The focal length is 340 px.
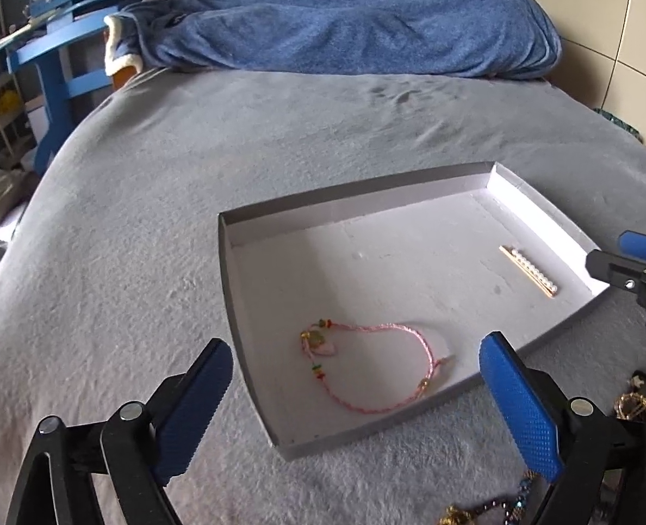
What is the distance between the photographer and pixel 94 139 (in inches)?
17.16

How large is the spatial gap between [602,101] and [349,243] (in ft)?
5.23

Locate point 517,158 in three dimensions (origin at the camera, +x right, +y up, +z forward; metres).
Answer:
(0.283, 0.152, 0.414)

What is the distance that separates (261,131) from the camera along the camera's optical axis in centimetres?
45.6

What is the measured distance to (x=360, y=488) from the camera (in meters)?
0.15

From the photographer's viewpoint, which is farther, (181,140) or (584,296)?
(181,140)

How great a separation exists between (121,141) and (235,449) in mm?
495

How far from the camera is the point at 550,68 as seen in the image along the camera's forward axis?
733 millimetres

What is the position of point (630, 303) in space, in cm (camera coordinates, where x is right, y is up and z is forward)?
(28.9, -4.4, 21.7)

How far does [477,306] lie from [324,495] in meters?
0.17

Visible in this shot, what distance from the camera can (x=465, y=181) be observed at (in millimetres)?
324

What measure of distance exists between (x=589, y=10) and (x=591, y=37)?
149mm

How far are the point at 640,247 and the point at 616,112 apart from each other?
1456mm

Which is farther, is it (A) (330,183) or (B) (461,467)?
(A) (330,183)

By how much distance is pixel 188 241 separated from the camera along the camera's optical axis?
292 mm

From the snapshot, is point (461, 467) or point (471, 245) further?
point (471, 245)

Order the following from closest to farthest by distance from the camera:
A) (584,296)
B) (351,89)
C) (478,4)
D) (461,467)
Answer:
(461,467), (584,296), (351,89), (478,4)

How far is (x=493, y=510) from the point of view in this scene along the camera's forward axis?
0.13 metres

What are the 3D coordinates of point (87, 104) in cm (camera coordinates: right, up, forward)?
(-129.1, 81.4, 131.9)

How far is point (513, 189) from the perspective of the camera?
306 mm

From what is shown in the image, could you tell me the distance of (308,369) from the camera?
20.2cm

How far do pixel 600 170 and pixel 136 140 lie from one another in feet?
2.52

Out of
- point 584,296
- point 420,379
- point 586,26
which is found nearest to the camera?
point 420,379
